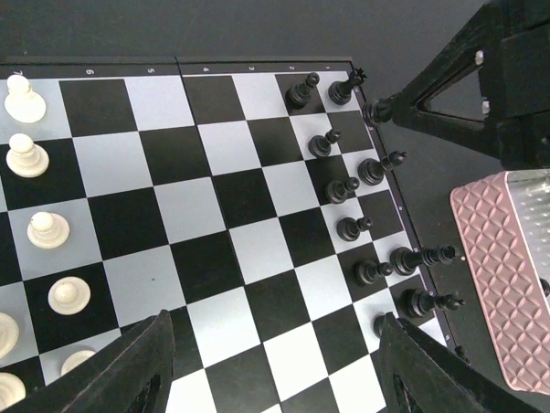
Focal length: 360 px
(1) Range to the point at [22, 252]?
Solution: 6.0 inches
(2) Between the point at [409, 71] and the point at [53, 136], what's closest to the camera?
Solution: the point at [53, 136]
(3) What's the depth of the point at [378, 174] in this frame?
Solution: 9.6 inches
